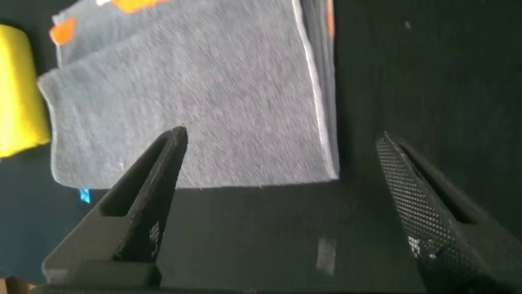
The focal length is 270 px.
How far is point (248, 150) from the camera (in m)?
0.221
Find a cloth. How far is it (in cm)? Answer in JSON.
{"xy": [213, 73], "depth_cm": 22.2}
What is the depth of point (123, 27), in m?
0.260
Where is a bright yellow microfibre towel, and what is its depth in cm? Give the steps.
Position in the image: (24, 126)
Edge pixels: (24, 33), (24, 149)
Apparent size = 149 - 33 = 116 px
Physical size ~ 15.2 cm
Depth = focal length * physical size / apparent size = 270 * 15.2 / 116 = 35.4 cm
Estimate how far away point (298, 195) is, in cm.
21.6
